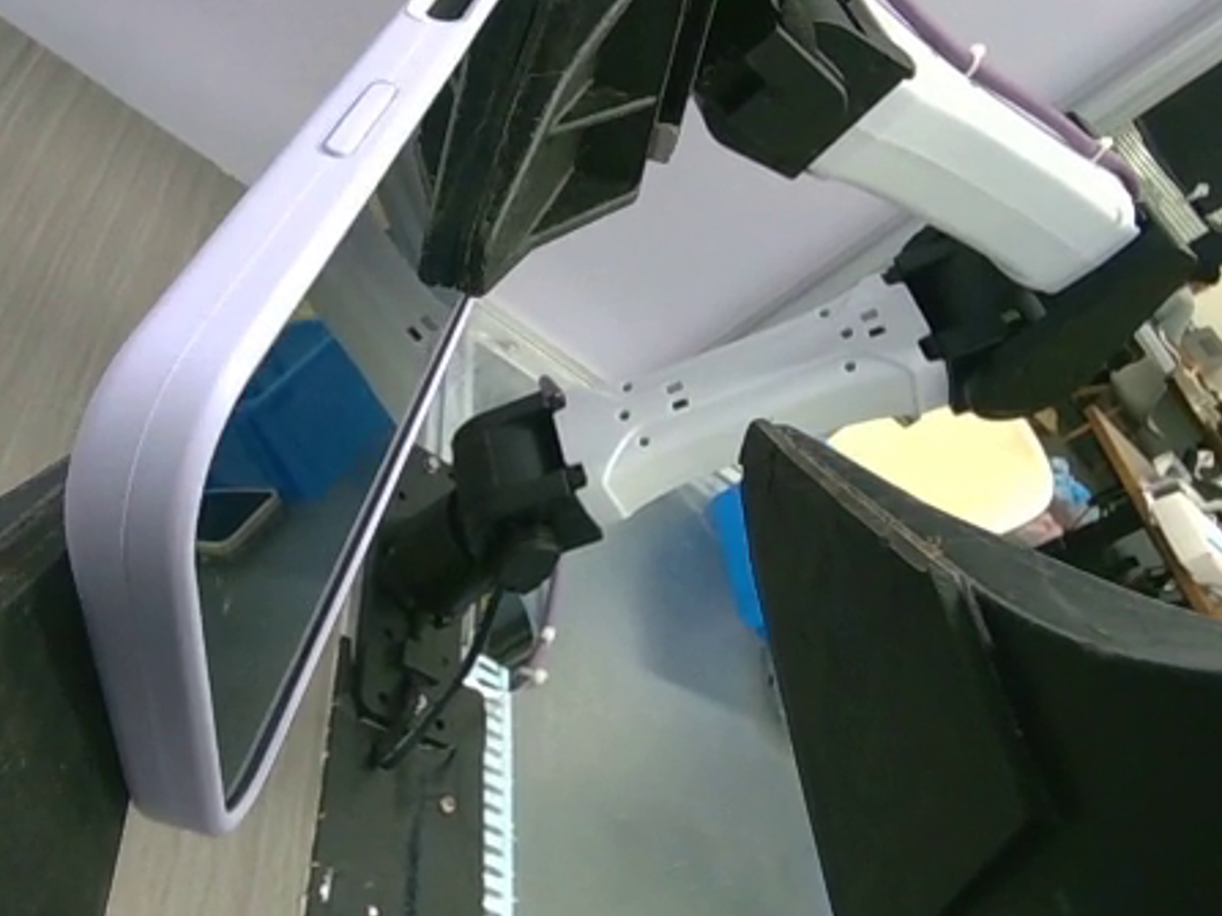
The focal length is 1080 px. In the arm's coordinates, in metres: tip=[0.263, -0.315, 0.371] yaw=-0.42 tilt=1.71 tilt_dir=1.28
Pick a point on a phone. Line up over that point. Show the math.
Phone: pixel (233, 392)
Where the gripper would land: below the picture
Gap right in the picture ≈ -0.043 m
Gap up in the picture ≈ -0.038 m, after correcting for the viewing angle (in raw pixels, the point is above the landing spot)
Picture right, in the arm's axes = (cos(yaw), sin(yaw)) = (cos(-0.42), sin(-0.42)) = (0.913, -0.408)
Picture up, in the arm's axes = (-sin(yaw), cos(yaw)) = (0.408, 0.913)
Move = gap right * picture right + gap up * picture up = -0.043 * (0.913, -0.408) + (-0.038) * (0.408, 0.913) = (-0.055, -0.017) m
New position = tip + move = (0.263, -0.315) + (-0.055, -0.017) = (0.208, -0.332) m
Distance to move = sqrt((-0.055)^2 + (-0.017)^2) = 0.058 m
Lined up to begin with (within 0.02 m)? 0.058 >= 0.02, so no
